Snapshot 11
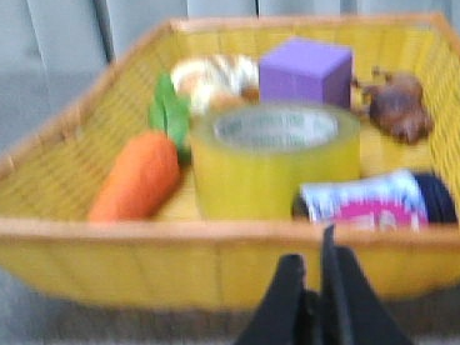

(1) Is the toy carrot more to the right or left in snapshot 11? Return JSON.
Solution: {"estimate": "left"}
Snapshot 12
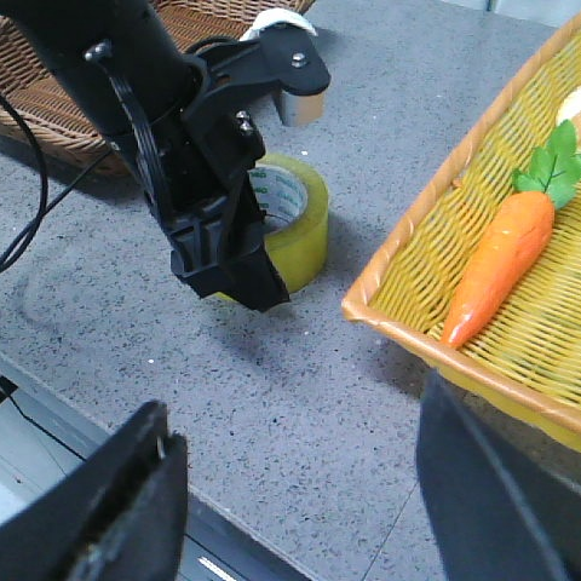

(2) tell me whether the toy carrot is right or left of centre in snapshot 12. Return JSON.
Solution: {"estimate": "right"}
